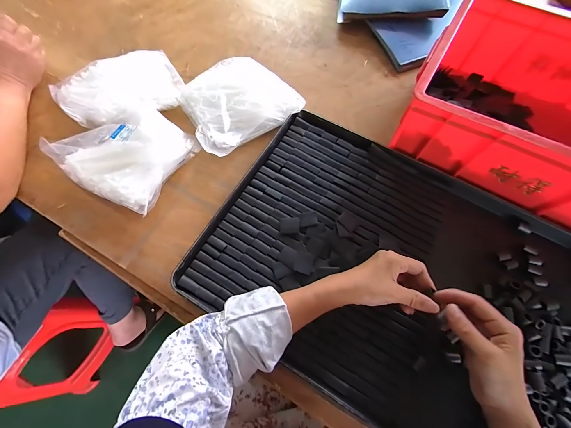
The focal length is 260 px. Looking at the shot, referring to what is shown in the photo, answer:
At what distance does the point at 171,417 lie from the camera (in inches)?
9.04

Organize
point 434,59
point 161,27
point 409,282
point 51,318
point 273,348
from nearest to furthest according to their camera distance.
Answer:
point 273,348 → point 409,282 → point 434,59 → point 161,27 → point 51,318

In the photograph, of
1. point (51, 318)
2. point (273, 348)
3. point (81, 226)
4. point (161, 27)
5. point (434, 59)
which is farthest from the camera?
point (51, 318)

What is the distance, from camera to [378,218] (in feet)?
1.40

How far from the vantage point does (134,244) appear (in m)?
0.44

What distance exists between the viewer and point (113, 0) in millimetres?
666

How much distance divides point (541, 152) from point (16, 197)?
812mm

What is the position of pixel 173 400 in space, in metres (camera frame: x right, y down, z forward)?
(-0.103, 0.173, 0.240)

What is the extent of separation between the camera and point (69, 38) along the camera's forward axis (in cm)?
62.0

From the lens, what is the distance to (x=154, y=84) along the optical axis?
53.1 cm

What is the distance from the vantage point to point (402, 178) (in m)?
0.44

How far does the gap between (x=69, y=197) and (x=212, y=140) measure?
274mm

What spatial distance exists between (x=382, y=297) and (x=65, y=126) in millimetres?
694

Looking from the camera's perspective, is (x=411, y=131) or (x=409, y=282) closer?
(x=409, y=282)

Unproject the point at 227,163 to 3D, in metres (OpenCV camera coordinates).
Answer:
(-0.106, -0.093, 0.476)

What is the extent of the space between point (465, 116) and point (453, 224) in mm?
196

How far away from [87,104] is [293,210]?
436mm

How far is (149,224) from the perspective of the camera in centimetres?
45.0

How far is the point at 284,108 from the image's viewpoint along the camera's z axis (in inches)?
19.40

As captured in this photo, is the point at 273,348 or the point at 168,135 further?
the point at 168,135

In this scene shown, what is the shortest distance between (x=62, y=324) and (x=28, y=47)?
747 mm

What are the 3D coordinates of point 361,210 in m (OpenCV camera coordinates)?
(0.127, -0.006, 0.434)

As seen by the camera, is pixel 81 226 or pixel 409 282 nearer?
pixel 409 282
